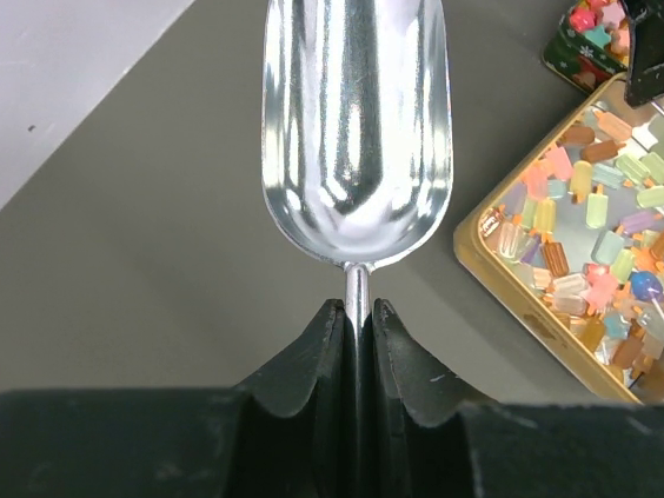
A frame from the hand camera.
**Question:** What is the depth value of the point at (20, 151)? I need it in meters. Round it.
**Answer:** 0.42 m

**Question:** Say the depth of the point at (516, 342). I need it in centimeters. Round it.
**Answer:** 38 cm

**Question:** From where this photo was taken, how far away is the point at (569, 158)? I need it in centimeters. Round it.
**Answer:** 37 cm

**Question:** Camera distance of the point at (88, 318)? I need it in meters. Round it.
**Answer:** 0.42 m

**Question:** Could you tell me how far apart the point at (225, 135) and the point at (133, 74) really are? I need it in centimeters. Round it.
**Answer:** 11 cm

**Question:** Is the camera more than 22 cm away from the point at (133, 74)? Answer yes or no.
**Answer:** yes

